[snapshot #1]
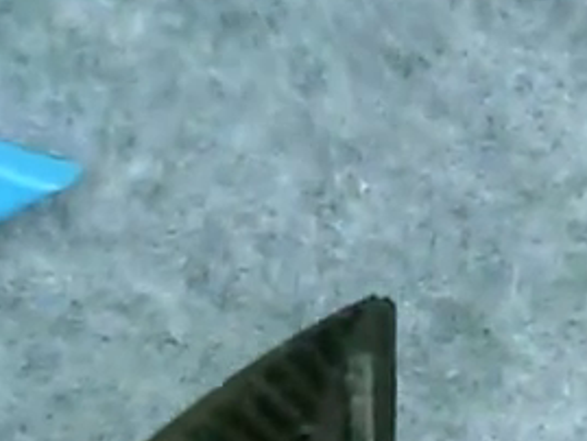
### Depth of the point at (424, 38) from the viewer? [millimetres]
139 millimetres

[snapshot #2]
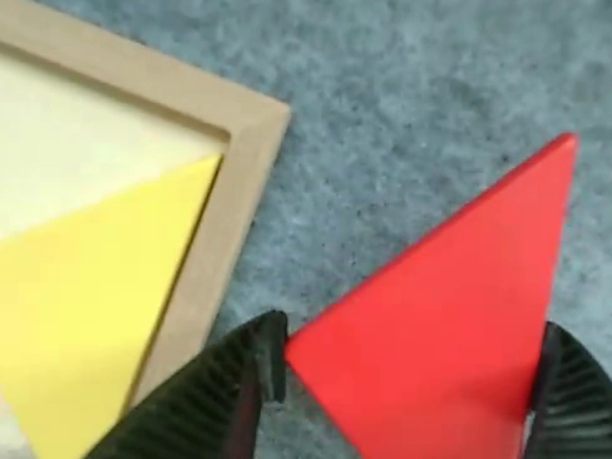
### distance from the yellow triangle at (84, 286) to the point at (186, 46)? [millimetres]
58 millimetres

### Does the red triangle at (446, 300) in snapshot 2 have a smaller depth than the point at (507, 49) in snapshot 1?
Yes

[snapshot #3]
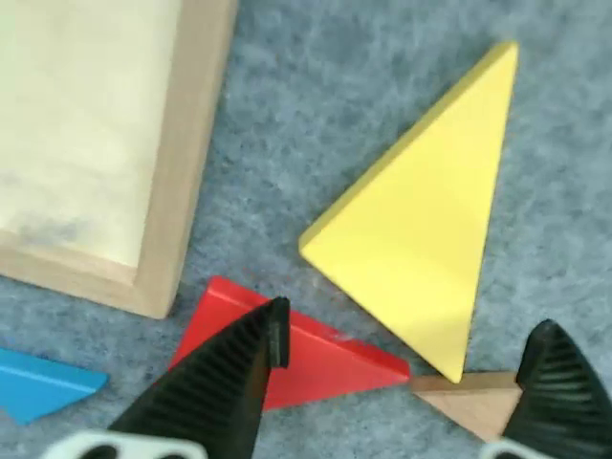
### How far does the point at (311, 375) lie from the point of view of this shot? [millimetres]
133 millimetres

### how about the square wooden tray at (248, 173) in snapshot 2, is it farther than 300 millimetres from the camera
No

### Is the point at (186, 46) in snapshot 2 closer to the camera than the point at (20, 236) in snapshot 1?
Yes

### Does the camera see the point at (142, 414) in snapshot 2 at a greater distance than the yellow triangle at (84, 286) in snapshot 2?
No

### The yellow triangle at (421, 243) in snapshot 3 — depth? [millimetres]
111 millimetres

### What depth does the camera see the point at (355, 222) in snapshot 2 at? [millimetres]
131 millimetres

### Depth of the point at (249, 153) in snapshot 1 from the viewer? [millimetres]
151 millimetres

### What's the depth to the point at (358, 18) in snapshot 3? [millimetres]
97 millimetres

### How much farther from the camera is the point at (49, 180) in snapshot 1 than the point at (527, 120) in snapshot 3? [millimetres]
44 millimetres

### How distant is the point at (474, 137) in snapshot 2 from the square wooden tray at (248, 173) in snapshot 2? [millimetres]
51 millimetres

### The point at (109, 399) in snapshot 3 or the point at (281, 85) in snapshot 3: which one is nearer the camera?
The point at (281, 85) in snapshot 3

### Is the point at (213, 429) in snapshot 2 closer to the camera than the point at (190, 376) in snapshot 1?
Yes

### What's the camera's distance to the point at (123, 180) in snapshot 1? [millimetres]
156 millimetres

